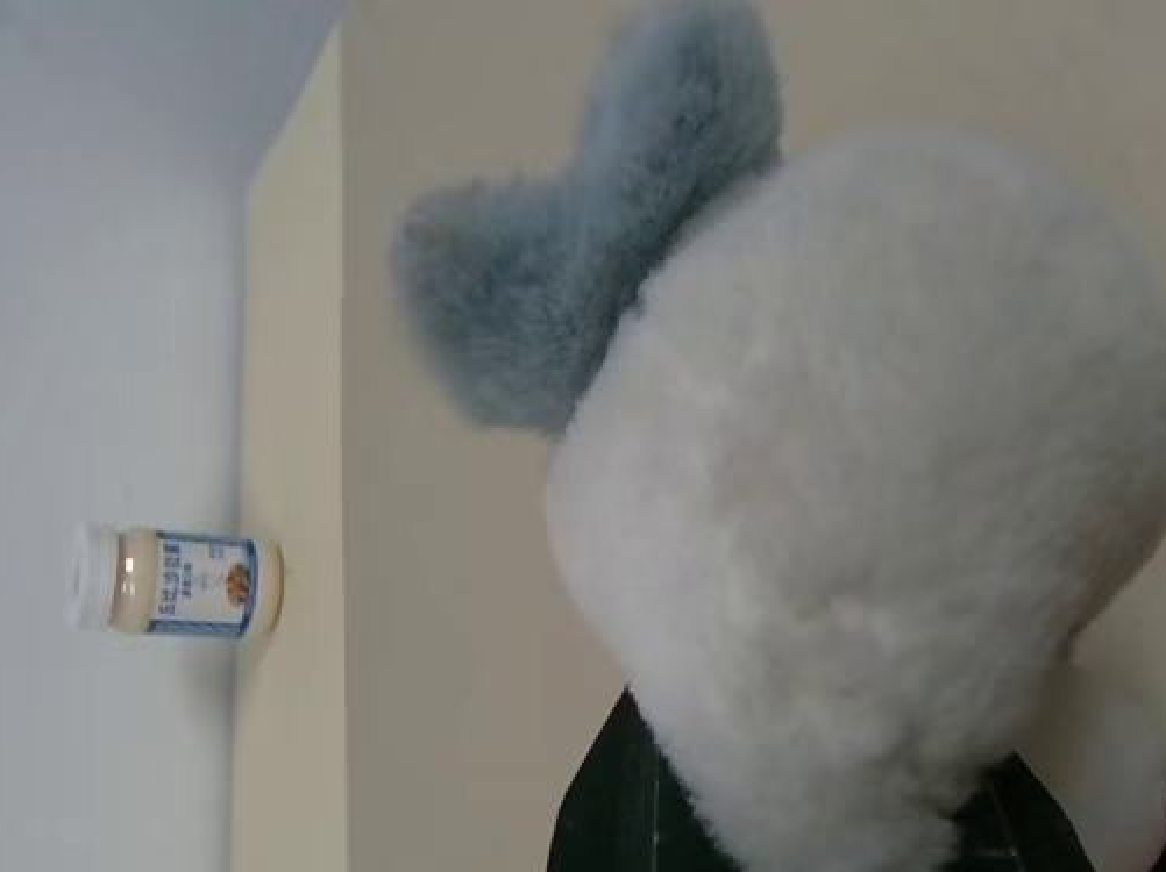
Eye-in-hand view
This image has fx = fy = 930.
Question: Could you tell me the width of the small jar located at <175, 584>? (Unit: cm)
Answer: 5.8 centimetres

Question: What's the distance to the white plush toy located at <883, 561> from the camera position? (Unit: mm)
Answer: 58 millimetres

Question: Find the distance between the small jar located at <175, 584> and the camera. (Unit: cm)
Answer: 49.5 centimetres

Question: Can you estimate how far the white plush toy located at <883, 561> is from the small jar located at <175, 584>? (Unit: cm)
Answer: 52.9 centimetres

